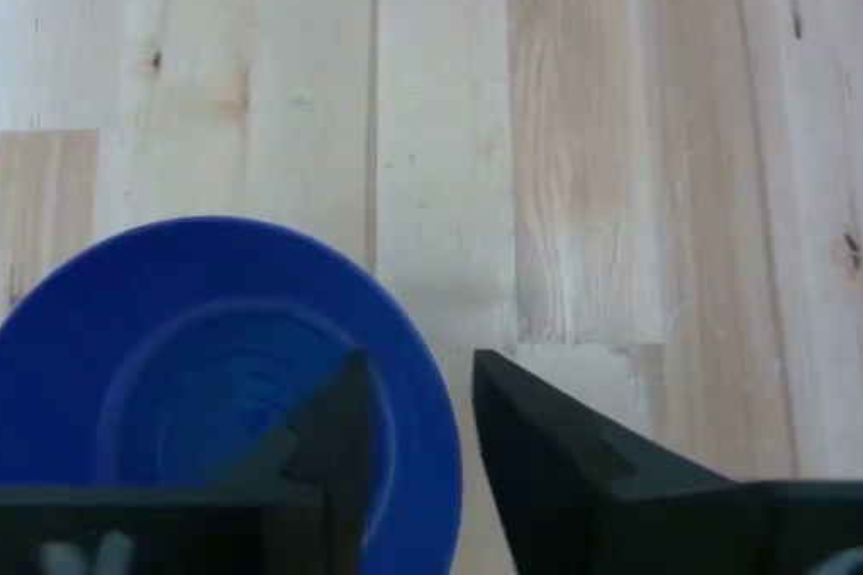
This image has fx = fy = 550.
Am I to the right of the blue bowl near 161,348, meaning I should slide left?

Yes.

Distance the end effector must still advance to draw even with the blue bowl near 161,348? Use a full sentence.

The blue bowl near 161,348 lies ahead of the gripper tips, along the gripper axis, by 35 millimetres.

